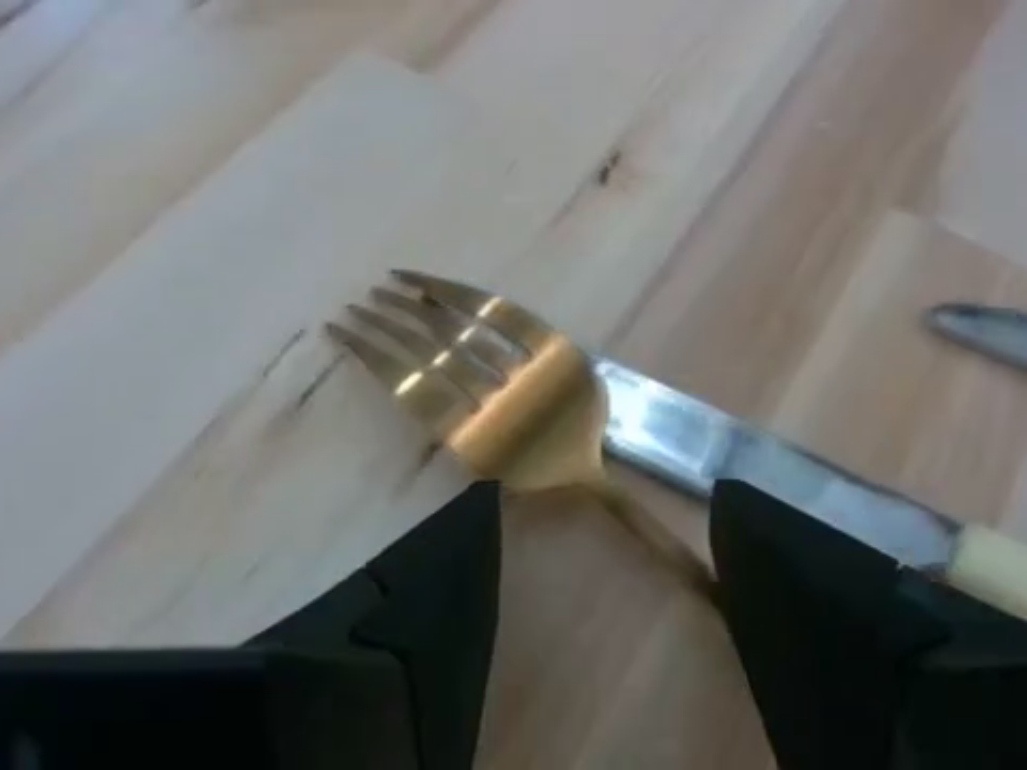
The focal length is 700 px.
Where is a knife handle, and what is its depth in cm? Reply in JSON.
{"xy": [1019, 578], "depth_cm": 11.7}
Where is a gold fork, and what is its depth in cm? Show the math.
Position in the image: (482, 371)
Edge pixels: (502, 480), (595, 376)
Apparent size = sqrt((595 - 502)^2 + (480 - 376)^2) = 140 px
Real size: about 2.5 cm
Distance = focal length * real size / apparent size = 700 * 2.5 / 140 = 12.5 cm
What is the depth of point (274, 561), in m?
0.117
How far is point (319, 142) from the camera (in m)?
0.157
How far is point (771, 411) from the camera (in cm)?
13.1
